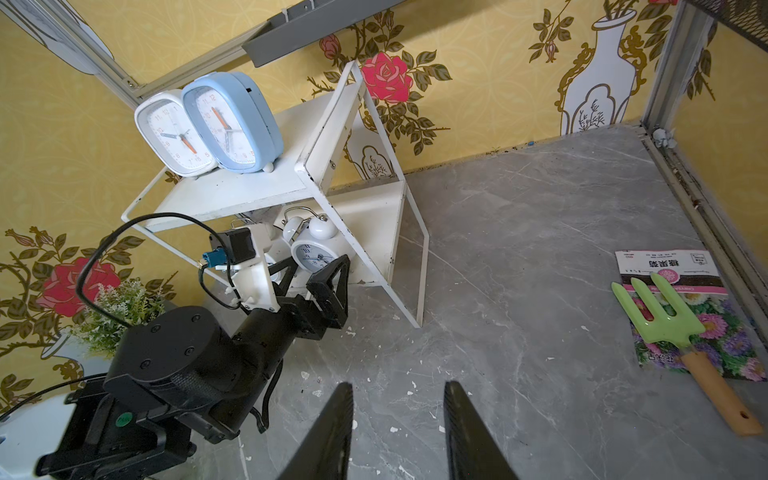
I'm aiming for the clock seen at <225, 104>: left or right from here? left
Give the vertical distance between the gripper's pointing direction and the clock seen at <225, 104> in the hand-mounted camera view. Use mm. 82 millimeters up
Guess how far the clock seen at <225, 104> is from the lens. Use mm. 273 millimeters
